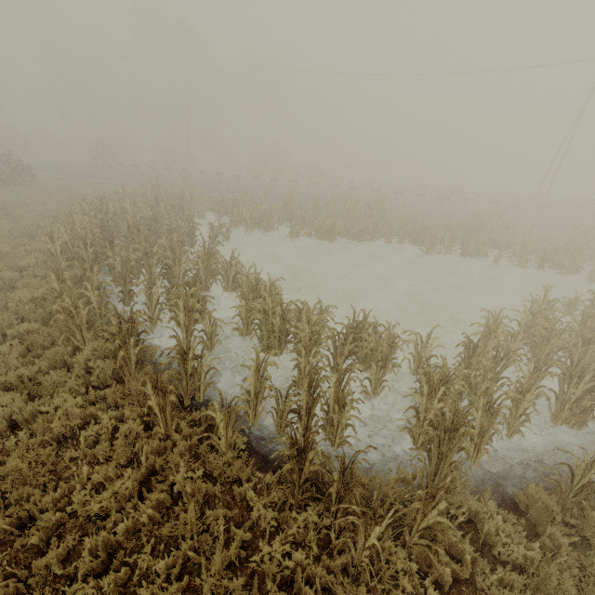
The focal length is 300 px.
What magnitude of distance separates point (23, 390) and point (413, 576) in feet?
25.2

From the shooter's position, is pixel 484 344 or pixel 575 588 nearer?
pixel 575 588

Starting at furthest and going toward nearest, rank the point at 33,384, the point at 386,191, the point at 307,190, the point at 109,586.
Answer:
the point at 307,190
the point at 386,191
the point at 33,384
the point at 109,586

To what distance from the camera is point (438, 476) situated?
4.83 meters

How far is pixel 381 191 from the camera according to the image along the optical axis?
27922 mm

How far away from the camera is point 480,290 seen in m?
13.6

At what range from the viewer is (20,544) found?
398cm

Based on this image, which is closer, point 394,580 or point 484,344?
point 394,580

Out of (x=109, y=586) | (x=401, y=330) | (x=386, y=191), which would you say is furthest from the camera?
(x=386, y=191)

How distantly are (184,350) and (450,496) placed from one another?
201 inches

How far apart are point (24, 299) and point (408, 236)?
1661cm

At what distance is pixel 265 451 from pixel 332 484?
133 centimetres

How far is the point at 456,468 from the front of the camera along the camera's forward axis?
15.5 ft

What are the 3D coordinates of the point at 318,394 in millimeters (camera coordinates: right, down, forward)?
(361, 1679, 5141)

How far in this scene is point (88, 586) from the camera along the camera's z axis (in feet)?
11.1

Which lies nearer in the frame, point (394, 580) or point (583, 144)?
point (394, 580)

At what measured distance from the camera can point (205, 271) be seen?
33.7 feet

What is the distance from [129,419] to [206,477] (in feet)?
6.04

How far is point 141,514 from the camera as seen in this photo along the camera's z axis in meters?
4.18

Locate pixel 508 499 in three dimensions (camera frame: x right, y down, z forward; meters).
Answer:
(3.50, 3.36, 4.94)
